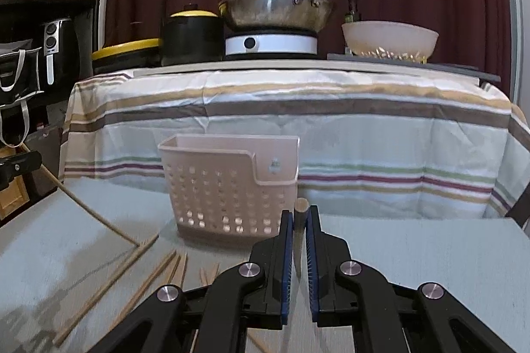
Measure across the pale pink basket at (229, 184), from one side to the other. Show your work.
Actual size ≈ 13.8 cm
Edges: (226, 235), (228, 135)
Size in pixels = √((228 - 226)² + (235 - 135)²) = 100 px
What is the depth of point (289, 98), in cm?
46.9
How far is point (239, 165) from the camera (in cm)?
30.0
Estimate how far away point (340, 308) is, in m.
0.06
